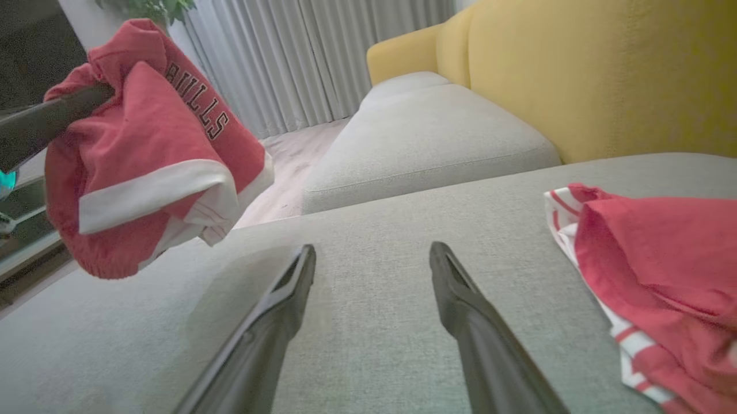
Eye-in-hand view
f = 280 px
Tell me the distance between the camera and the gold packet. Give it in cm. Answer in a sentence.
I don't see a gold packet.
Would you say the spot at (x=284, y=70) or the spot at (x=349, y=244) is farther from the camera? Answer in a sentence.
The spot at (x=284, y=70) is deeper.
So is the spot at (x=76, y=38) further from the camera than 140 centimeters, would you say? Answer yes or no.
yes
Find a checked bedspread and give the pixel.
I don't see any checked bedspread in this image.
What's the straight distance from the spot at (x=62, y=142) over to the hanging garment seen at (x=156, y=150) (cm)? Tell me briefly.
Just about 6.7 centimeters.
